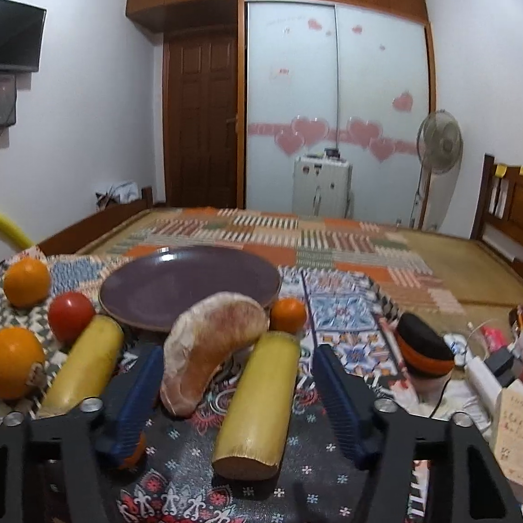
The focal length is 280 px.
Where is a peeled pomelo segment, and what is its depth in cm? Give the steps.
Location: (210, 343)
Endpoints: (174, 322), (222, 365)
Size in the image = sqrt((222 - 174)**2 + (365 - 322)**2) = 64 px
True size ~ 4.5 cm
Depth = focal length * true size / size in the image = 280 * 4.5 / 64 = 19.7 cm
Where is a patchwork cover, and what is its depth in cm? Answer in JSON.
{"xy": [290, 237], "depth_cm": 104.7}
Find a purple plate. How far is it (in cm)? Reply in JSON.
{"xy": [189, 283], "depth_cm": 31.8}
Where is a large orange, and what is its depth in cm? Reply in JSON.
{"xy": [10, 362], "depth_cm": 14.4}
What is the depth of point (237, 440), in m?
0.124
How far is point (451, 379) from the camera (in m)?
0.381
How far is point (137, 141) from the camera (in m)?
2.292
